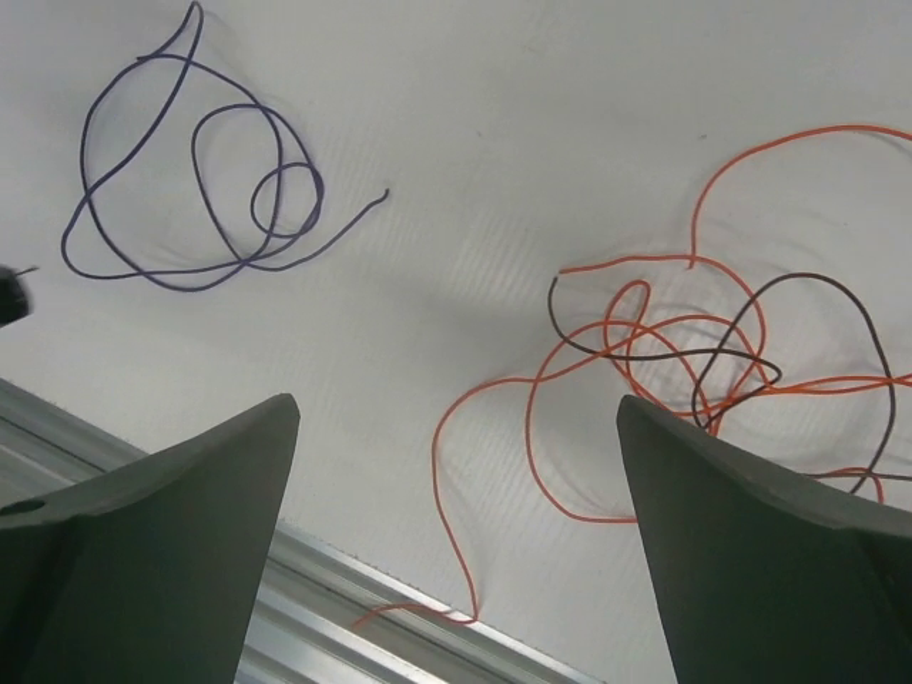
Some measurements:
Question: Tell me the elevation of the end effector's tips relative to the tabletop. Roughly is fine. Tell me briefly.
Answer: I'd estimate 13 centimetres.

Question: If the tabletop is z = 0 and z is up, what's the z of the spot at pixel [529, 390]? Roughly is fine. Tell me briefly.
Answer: Its height is 0 centimetres.

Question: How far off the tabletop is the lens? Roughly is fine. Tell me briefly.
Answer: It's 27 centimetres up.

